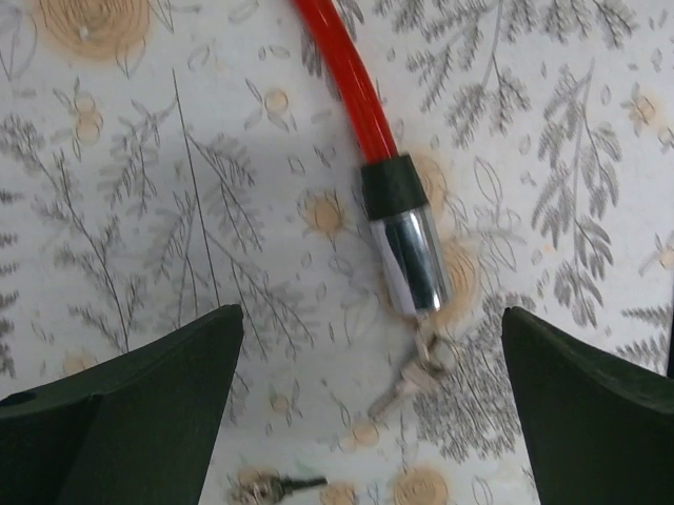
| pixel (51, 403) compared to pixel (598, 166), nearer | Pixel (51, 403) |
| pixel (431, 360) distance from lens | 20.0 cm |
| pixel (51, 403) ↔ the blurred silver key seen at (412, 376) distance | 15.3 cm |
